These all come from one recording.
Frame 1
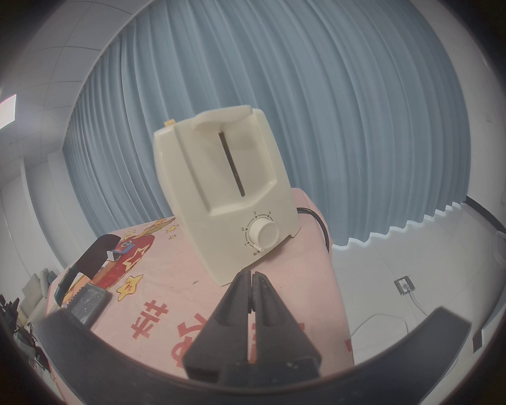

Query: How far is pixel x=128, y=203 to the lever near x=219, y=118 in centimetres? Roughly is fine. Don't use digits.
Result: One hundred seventy-one centimetres
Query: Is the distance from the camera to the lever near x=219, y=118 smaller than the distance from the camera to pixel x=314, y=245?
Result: Yes
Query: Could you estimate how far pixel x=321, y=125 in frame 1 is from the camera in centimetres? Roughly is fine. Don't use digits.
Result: Sixty-four centimetres
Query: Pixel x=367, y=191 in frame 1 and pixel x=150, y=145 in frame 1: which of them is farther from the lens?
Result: Pixel x=150, y=145 in frame 1
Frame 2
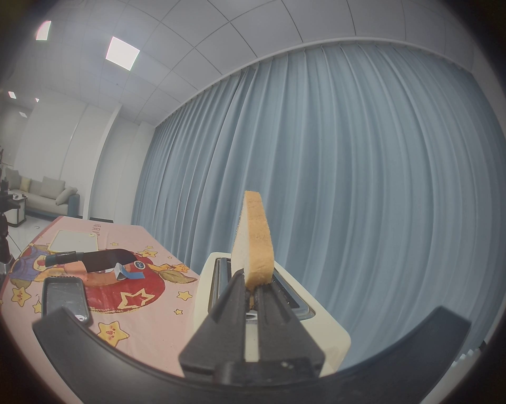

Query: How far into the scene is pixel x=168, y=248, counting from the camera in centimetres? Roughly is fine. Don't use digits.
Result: One hundred forty-two centimetres
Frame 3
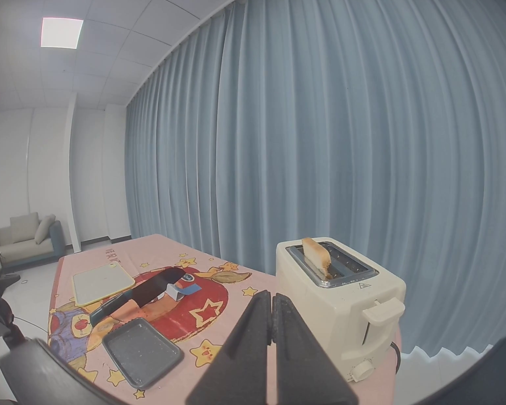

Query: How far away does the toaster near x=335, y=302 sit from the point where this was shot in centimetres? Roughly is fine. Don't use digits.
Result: Fourteen centimetres
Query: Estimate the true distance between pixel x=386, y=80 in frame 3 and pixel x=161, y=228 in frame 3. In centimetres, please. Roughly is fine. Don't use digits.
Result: Two hundred fifty centimetres
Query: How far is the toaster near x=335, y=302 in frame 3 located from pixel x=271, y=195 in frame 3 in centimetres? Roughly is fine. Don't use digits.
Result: Eighty-seven centimetres
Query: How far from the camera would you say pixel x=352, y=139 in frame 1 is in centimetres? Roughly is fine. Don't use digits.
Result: Sixty-four centimetres
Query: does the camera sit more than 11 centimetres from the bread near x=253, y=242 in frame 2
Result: No
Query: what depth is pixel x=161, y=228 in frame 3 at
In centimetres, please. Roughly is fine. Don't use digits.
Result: Two hundred five centimetres
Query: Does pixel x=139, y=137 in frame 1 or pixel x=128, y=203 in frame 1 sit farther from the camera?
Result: Pixel x=128, y=203 in frame 1
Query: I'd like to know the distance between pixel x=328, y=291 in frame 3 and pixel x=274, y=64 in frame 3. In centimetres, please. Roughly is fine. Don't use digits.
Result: One hundred twenty-two centimetres
